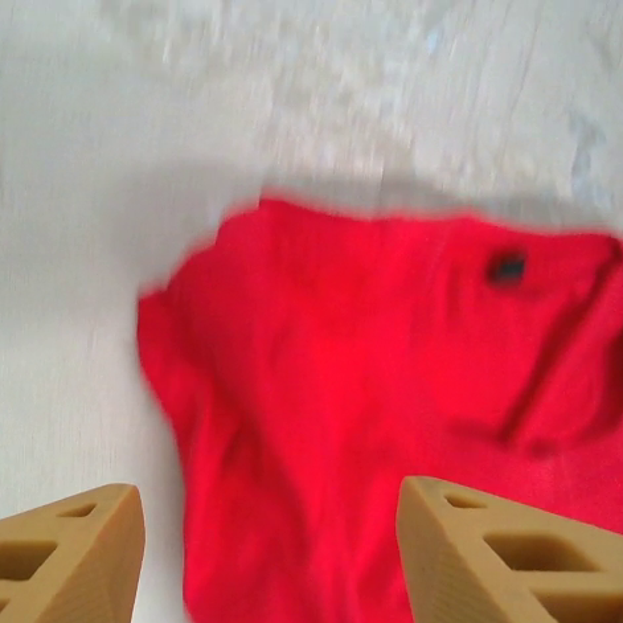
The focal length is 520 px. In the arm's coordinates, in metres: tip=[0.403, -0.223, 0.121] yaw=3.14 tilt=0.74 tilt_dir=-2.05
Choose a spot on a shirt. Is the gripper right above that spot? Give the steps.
Shirt: pixel (372, 397)
Spot straight below the gripper: (157, 455)
Error right in the picture ≈ 0.080 m
Error up in the picture ≈ 0.021 m
Picture right, in the arm's axes = (cos(yaw), sin(yaw)) = (cos(3.14), sin(3.14)) = (-1.000, 0.002)
Picture up, in the arm's axes = (-sin(yaw), cos(yaw)) = (-0.002, -1.000)
Move = error right * picture right + error up * picture up = 0.080 * (-1.000, 0.002) + 0.021 * (-0.002, -1.000) = (-0.080, -0.021) m
New position = tip + move = (0.403, -0.223) + (-0.080, -0.021) = (0.323, -0.244) m
Distance to move = sqrt((-0.080)^2 + (-0.021)^2) = 0.083 m
Lined up (within 0.02 m)? 0.083 >= 0.02, so no
